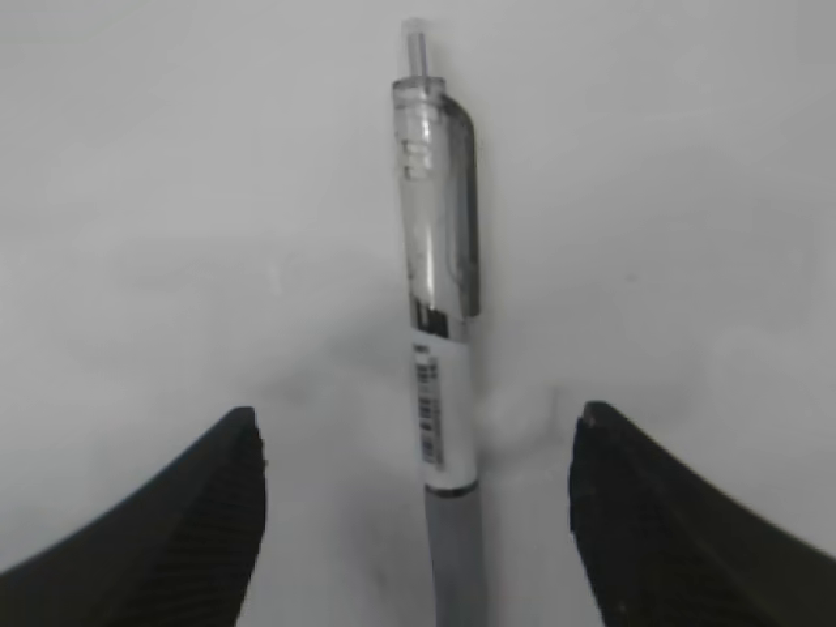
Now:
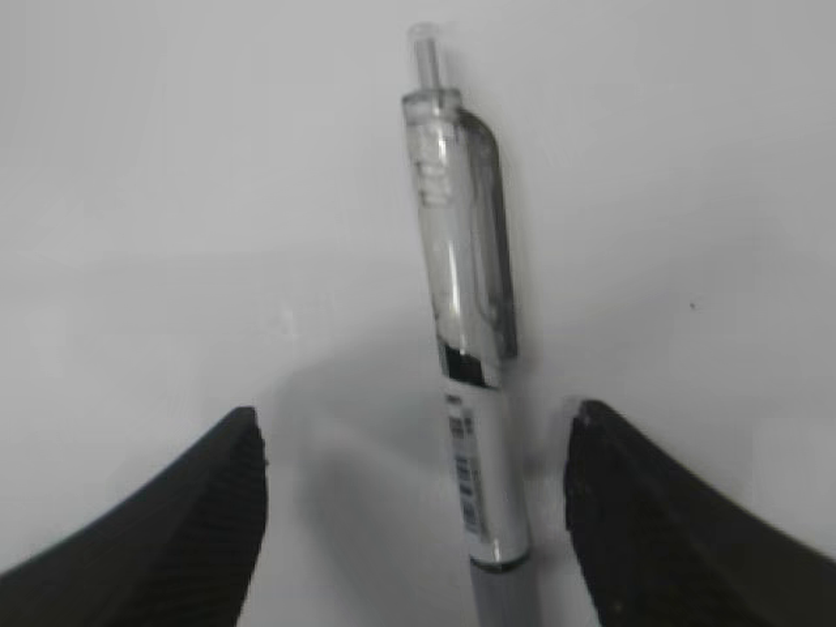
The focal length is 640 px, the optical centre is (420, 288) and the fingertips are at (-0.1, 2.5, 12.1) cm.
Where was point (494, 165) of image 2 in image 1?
[470, 146]
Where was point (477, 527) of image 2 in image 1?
[434, 458]
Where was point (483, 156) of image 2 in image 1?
[461, 138]
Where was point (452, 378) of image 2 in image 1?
[421, 330]
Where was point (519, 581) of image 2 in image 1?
[467, 504]
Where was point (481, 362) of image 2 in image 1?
[447, 317]
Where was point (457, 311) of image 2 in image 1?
[429, 272]
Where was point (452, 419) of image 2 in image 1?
[418, 366]
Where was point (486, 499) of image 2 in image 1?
[444, 434]
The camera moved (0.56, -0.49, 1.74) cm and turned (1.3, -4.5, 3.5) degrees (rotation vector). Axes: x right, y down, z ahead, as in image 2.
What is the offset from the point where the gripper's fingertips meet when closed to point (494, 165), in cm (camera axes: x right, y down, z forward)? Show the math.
Same point in image 1: (470, 146)
Lens distortion: small
Corrected for the turn = (470, 146) rotated by (-1.3, 4.5, -3.5) degrees = (512, 156)
Shift in x = 512 − 494 = 18 px
Pixels from centre = 512 − 420 = 92 px
Depth = (focal length × move right − pixels from centre × move ahead) / shift = (640 × 0.56 − 92 × 1.74) / 18 = (358.4 − 160.08) / 18 = 198.32 / 18 = 11.0 cm
Right of the camera = (x − centre x) × depth / focal length = (494 − 420) × 11.0 / 640 = 1.3 cm
Down from the camera = (y − centre y) × depth / focal length = (165 − 288) × 11.0 / 640 = -2.1 cm
From the fingertips = (right, down, depth) − fingertips = (1.3, -2.1, 11.0) − (-0.1, 2.5, 12.1) = (1.4, -4.6, -1.1) cm
Is that point where the fingertips would close? no
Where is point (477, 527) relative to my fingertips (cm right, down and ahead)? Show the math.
Same point in image 1: (434, 458)
Lens distortion: small
Corrected for the turn = (434, 458) rotated by (-1.3, 4.5, -3.5) degrees = (496, 472)
Shift in y = 472 − 527 = -55 px
Pixels from centre = 472 − 288 = 184 px
Depth = (focal length × move down − pixels from centre × move ahead) / shift = (640 × (-0.49) − 184 × 1.74) / (-55) = (-313.6 − 320.16) / (-55) = -633.76 / (-55) = 11.5 cm
Right of the camera = (x − centre x) × depth / focal length = (477 − 420) × 11.5 / 640 = 1.0 cm
Down from the camera = (y − centre y) × depth / focal length = (527 − 288) × 11.5 / 640 = 4.3 cm
From the fingertips = (right, down, depth) − fingertips = (1.0, 4.3, 11.5) − (-0.1, 2.5, 12.1) = (1.1, 1.8, -0.6) cm
Is that point where the fingertips would close? maybe
